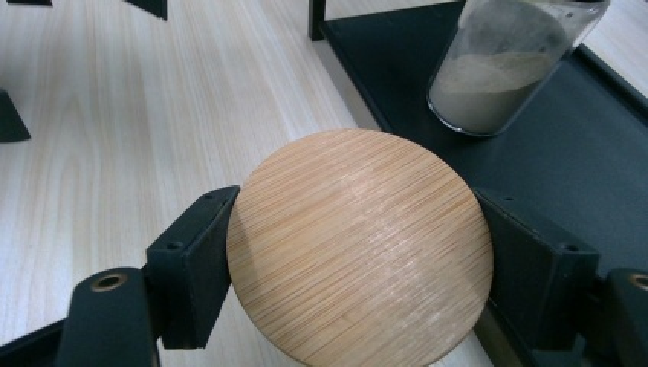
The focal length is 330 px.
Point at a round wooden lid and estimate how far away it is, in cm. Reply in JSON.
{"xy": [361, 251], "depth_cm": 8.7}
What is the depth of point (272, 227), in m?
0.09
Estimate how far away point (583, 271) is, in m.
0.07
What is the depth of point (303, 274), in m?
0.08
